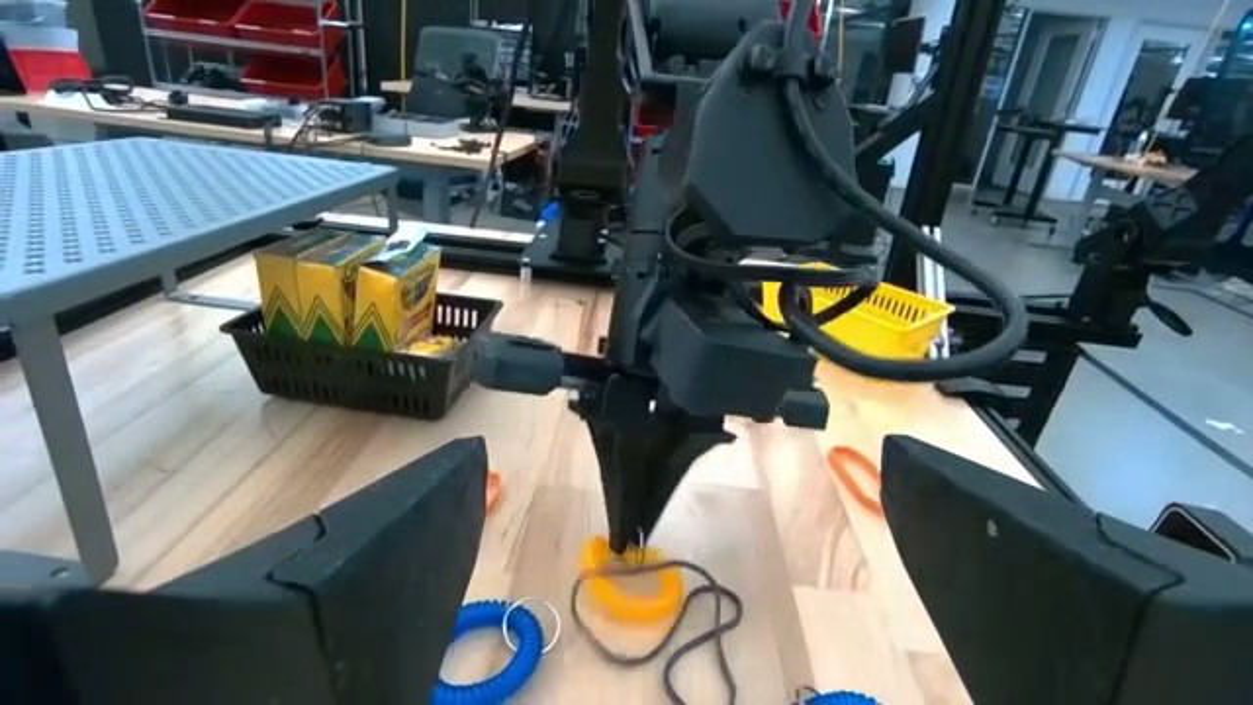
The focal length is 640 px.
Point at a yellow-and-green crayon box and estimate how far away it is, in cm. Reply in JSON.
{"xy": [394, 320], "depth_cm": 40.1}
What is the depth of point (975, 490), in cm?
8.2
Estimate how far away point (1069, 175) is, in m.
4.574
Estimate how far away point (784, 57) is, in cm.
21.6
